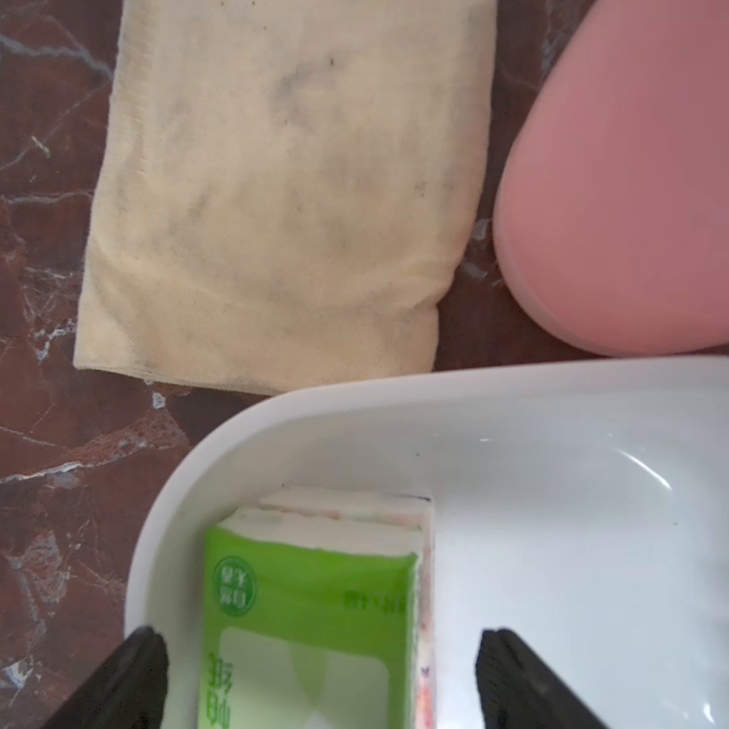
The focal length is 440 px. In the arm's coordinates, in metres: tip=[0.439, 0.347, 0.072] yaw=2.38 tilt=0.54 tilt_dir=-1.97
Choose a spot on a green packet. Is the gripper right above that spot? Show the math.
Green packet: pixel (310, 583)
Where the gripper would land: (323, 645)
Error right in the picture ≈ -0.003 m
Error up in the picture ≈ 0.012 m
Picture right, in the arm's axes = (cos(yaw), sin(yaw)) = (cos(2.38), sin(2.38)) = (-0.724, 0.690)
Picture up, in the arm's axes = (-sin(yaw), cos(yaw)) = (-0.690, -0.724)
Move = error right * picture right + error up * picture up = -0.003 * (-0.724, 0.690) + 0.012 * (-0.690, -0.724) = (-0.006, -0.011) m
New position = tip + move = (0.439, 0.347) + (-0.006, -0.011) = (0.433, 0.336) m
Distance to move = sqrt((-0.006)^2 + (-0.011)^2) = 0.013 m
Lined up (within 0.02 m)? 0.013 < 0.02, so yes
